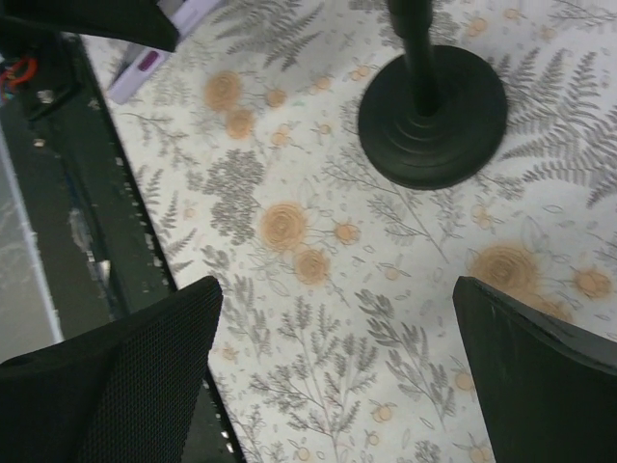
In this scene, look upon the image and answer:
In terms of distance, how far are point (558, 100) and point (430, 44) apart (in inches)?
4.83

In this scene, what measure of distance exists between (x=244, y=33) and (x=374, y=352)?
1.012ft

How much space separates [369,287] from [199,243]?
156 mm

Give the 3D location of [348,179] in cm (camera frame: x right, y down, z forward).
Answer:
(3.2, -4.1, 33.2)

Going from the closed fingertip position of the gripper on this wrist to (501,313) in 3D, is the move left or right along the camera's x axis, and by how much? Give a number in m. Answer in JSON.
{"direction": "right", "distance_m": 0.040}

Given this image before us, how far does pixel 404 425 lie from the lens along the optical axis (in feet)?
0.931

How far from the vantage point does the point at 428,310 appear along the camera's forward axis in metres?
0.292

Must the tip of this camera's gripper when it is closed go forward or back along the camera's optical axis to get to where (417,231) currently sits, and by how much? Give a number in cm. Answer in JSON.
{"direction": "forward", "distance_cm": 15.6}

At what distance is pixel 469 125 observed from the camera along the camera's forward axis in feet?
0.944

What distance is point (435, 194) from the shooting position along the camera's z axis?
305mm

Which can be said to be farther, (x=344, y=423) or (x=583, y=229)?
(x=344, y=423)

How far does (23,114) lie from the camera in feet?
1.558

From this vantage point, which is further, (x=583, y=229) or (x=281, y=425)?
(x=281, y=425)

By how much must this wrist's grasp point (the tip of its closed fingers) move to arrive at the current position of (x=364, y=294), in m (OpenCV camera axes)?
(0.032, 0.027, 0.162)

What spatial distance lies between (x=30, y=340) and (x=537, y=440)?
45.7 centimetres

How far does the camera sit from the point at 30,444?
6.4 centimetres

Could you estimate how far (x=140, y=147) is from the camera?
41.4 cm

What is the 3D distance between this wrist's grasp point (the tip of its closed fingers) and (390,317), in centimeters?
16.6

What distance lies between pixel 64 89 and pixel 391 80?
1.138ft

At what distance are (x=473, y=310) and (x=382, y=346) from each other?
0.593 feet

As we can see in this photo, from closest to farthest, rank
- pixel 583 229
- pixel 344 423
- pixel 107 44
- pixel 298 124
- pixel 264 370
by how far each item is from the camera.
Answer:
pixel 583 229
pixel 344 423
pixel 264 370
pixel 298 124
pixel 107 44

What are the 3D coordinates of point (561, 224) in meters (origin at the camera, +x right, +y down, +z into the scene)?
(0.173, -0.005, 0.271)

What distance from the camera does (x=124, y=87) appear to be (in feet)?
0.909

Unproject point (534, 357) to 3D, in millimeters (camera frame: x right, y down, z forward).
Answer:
(49, 27, 86)

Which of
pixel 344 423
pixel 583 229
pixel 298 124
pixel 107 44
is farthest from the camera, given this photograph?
pixel 107 44

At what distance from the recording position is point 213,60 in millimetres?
402
